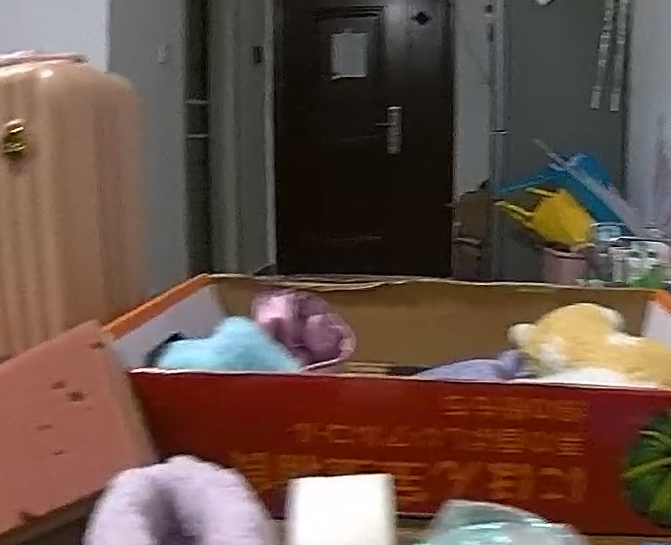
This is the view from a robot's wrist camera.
point (584,29) z distance from camera - 2.8 m
camera-to-point (655,211) distance - 2.4 m
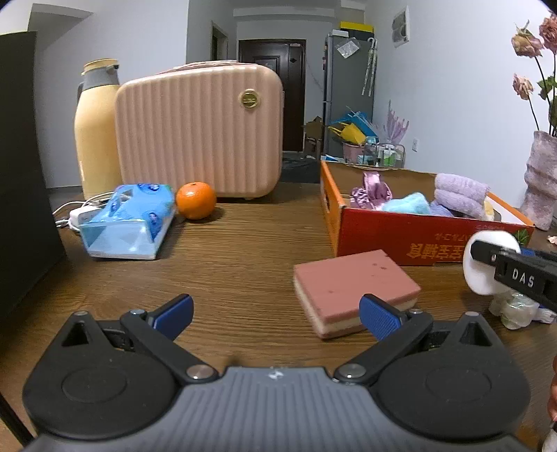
point (179,185) z distance from camera - 0.4 m
camera-to-point (153,307) distance - 0.2 m
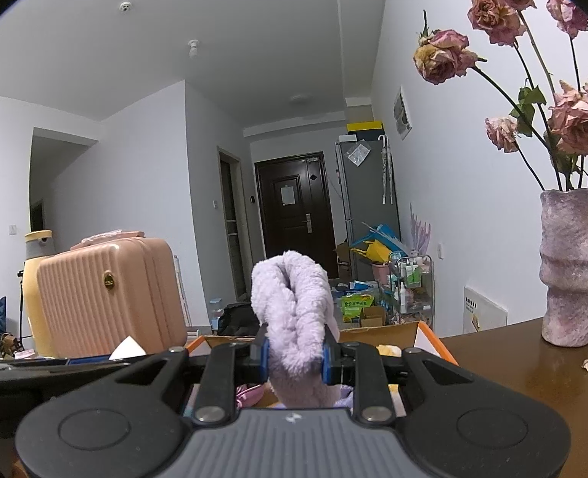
point (352,77) z distance from camera - 2.9 m
camera-to-point (377,72) distance - 2.5 m
